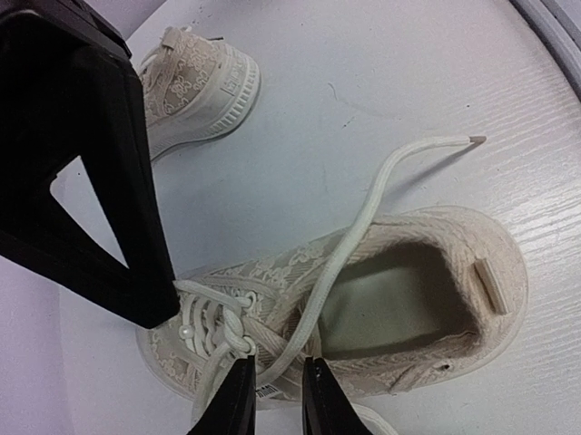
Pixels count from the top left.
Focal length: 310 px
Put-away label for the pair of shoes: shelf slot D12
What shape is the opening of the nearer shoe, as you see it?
It is an elongated opening with rounded corners.

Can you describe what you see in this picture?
Black gripper parts reach over a pale patterned shoe with cream laces on a light surface, with another similar shoe in the background.

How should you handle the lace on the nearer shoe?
Grip it firmly and pull gently so that the shoe isn't dragged along with it.

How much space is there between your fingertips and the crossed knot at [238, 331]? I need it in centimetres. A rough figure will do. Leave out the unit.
3

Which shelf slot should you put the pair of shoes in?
Slot D12

